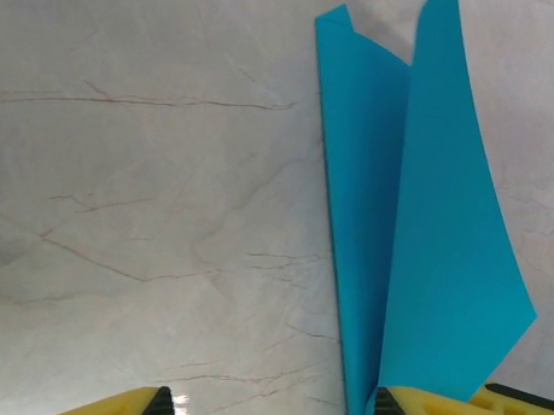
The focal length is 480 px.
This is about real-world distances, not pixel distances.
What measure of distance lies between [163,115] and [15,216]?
4.8cm

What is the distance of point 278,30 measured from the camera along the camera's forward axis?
156mm

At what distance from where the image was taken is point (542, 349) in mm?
289

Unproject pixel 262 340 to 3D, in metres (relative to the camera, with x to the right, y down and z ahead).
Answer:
(-0.005, 0.046, 0.163)

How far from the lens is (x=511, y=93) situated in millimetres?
240

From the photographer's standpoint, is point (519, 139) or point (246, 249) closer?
point (246, 249)

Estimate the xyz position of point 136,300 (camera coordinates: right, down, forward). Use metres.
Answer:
(-0.041, 0.027, 0.135)

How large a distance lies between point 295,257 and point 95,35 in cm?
9.3

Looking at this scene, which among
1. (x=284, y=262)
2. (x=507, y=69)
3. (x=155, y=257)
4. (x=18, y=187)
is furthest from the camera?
(x=507, y=69)

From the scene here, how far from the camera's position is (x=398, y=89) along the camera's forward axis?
0.624 ft

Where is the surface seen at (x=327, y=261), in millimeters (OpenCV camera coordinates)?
(19, 20, 177)

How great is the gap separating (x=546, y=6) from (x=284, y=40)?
0.175m

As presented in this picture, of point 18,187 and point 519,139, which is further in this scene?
point 519,139

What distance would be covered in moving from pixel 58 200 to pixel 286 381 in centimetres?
10.2

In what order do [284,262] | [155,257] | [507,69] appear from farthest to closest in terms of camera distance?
[507,69]
[284,262]
[155,257]

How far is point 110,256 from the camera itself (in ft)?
0.426

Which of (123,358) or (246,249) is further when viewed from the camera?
(246,249)

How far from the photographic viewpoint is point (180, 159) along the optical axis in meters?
0.140

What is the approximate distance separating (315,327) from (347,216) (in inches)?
1.71

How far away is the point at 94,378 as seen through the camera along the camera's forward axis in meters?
0.130

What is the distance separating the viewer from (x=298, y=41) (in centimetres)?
16.1

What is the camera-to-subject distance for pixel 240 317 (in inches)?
6.17
